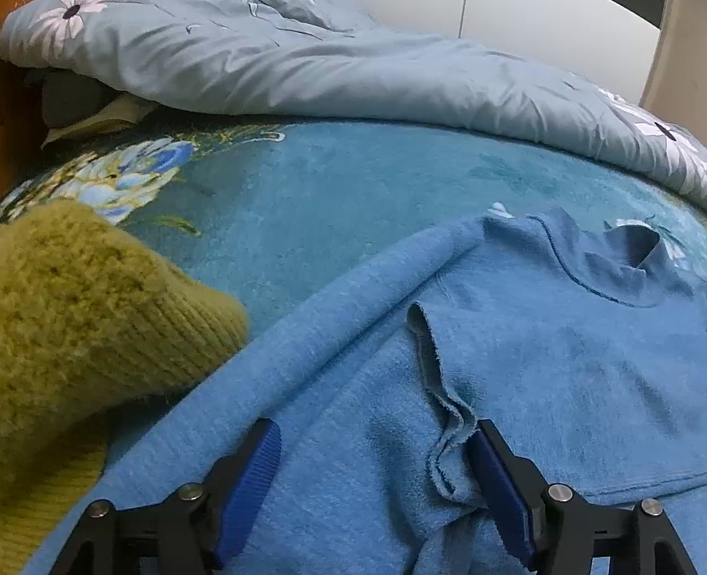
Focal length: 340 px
<question>closer one? the teal floral bedcover at <319, 198> / the pale grey-blue quilt at <308, 65>
A. the teal floral bedcover
B. the pale grey-blue quilt</question>
<answer>A</answer>
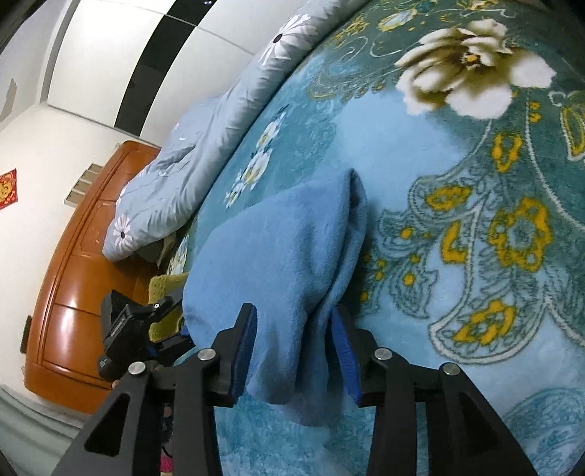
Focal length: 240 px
<question>closer one? the grey floral quilt at <201, 147> / the spot at pixel <322, 98>
A. the spot at pixel <322, 98>
B. the grey floral quilt at <201, 147></question>
<answer>A</answer>
